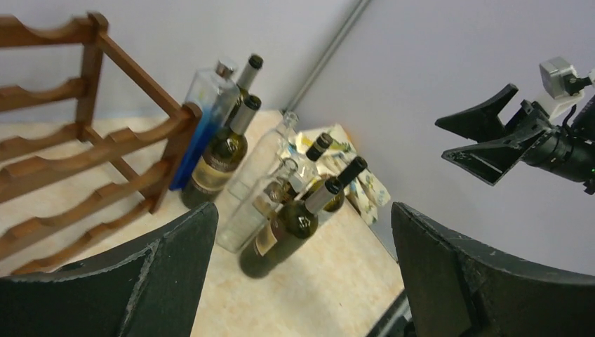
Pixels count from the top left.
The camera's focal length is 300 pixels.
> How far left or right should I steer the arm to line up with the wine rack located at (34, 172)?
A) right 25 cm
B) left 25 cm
B
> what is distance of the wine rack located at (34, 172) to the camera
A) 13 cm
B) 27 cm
B
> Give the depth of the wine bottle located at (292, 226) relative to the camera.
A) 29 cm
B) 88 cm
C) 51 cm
C
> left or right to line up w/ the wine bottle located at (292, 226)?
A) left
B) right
A
